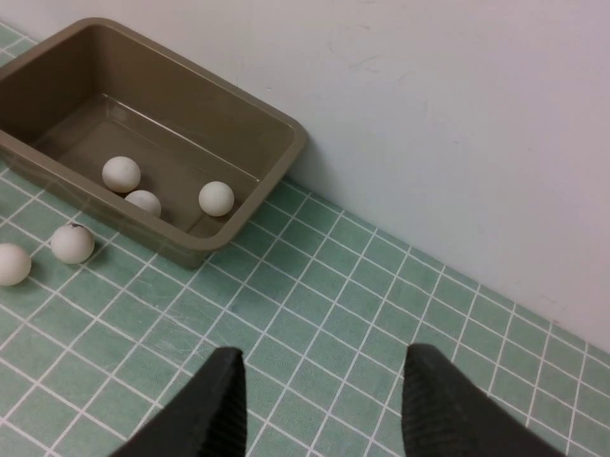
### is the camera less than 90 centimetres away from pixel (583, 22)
yes

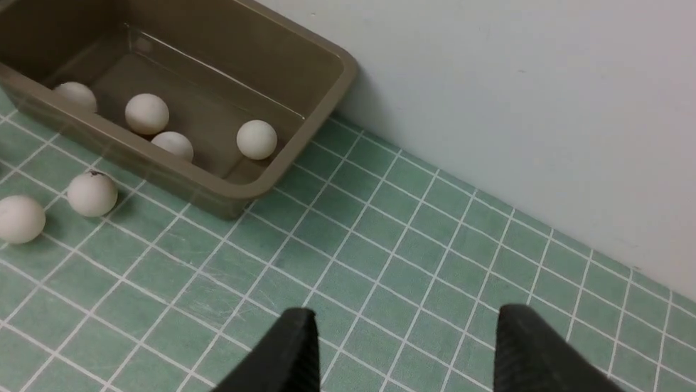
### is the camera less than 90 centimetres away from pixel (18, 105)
yes

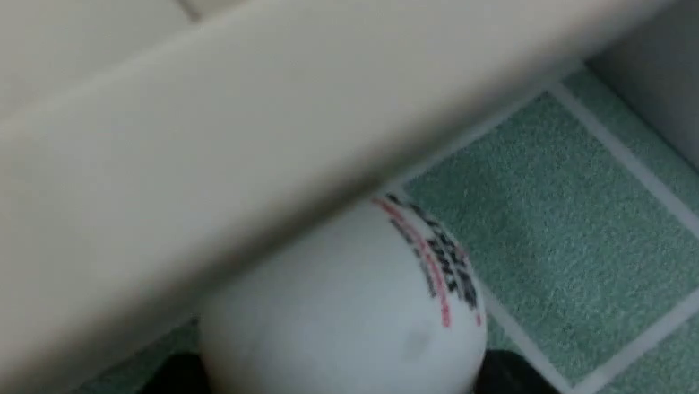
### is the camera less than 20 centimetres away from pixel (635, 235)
yes

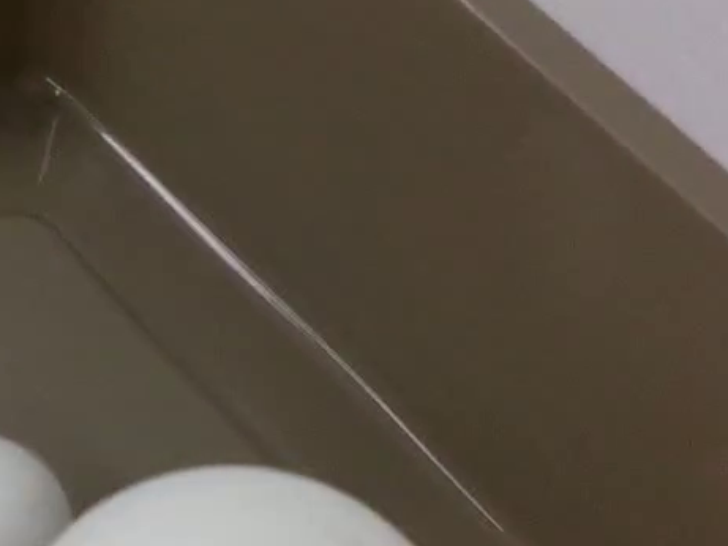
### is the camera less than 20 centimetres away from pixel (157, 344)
no

